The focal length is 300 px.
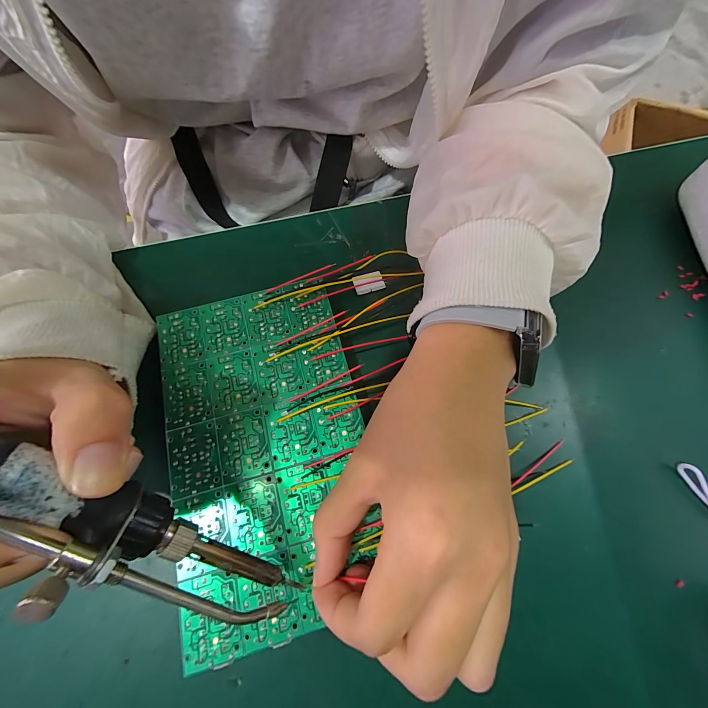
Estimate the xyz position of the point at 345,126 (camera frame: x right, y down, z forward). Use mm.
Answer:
(-7, -185, 248)

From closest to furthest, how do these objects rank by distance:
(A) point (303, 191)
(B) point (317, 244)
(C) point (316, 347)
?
1. (C) point (316, 347)
2. (B) point (317, 244)
3. (A) point (303, 191)

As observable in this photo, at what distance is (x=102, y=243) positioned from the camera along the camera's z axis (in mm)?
195

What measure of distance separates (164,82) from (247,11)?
0.07 m

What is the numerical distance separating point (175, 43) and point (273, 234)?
11.0 centimetres

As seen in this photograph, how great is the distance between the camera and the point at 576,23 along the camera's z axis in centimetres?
14.9

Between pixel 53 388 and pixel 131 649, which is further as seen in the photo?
pixel 131 649

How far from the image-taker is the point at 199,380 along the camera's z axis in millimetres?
172

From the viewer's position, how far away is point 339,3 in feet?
0.57

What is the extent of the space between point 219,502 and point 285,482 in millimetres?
33

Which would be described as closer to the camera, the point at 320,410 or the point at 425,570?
the point at 425,570

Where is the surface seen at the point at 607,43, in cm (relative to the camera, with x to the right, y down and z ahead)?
(13.3, -16.3, 16.0)

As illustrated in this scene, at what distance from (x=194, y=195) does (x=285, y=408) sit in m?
0.24

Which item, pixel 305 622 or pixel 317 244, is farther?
pixel 317 244

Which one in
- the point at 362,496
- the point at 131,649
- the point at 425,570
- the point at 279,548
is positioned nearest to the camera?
the point at 425,570

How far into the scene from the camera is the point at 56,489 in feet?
0.29

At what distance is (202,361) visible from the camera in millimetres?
175

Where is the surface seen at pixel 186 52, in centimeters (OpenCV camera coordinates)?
(-9.8, -17.6, 17.8)

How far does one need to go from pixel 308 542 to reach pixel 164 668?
0.80 m

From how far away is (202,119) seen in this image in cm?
24.6

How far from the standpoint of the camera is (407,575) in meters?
0.09

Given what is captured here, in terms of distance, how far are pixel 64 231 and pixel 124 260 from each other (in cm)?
3.2

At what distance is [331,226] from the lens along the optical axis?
0.22m
